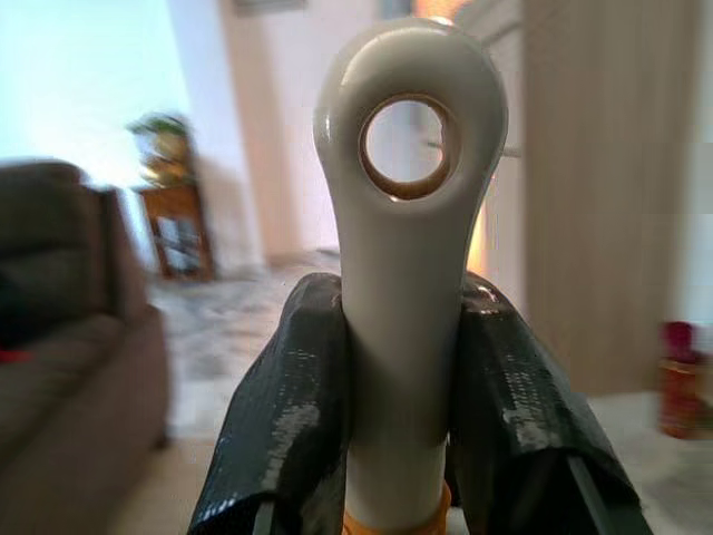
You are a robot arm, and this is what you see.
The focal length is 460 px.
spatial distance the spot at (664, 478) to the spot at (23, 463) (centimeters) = 134
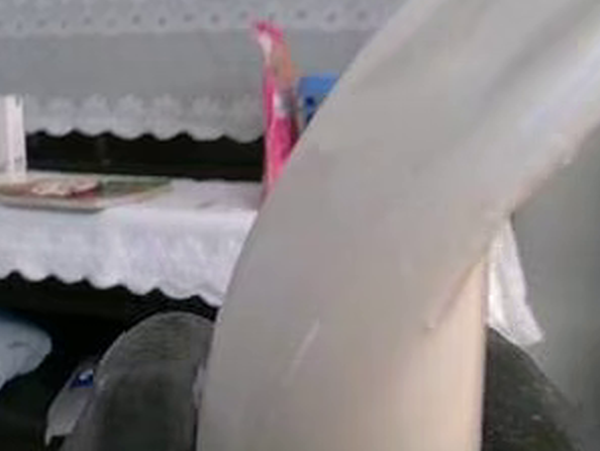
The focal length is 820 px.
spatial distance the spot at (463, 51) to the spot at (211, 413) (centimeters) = 4
